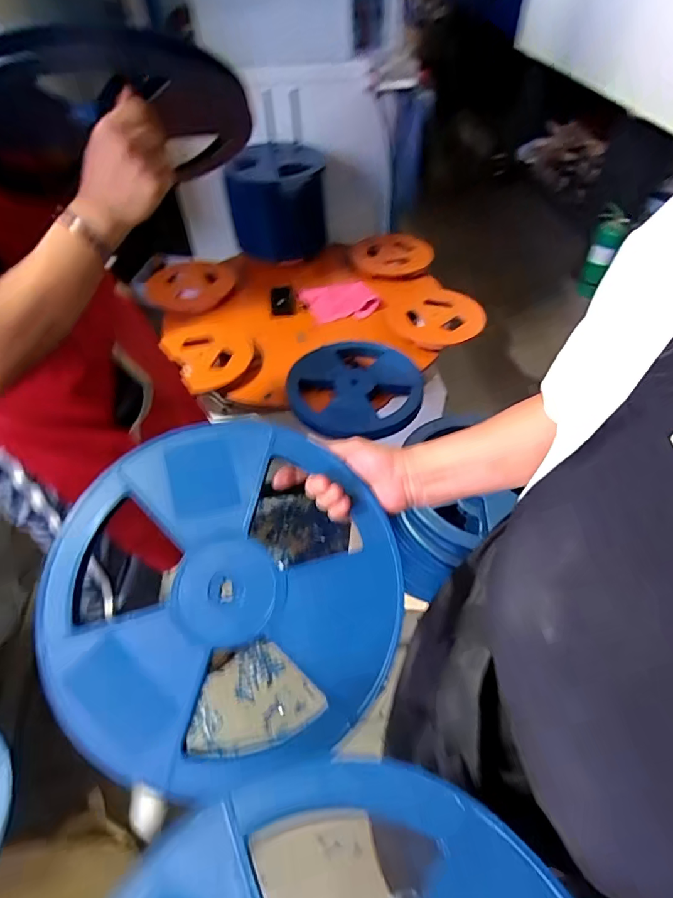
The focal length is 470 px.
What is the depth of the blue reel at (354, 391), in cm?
113.2
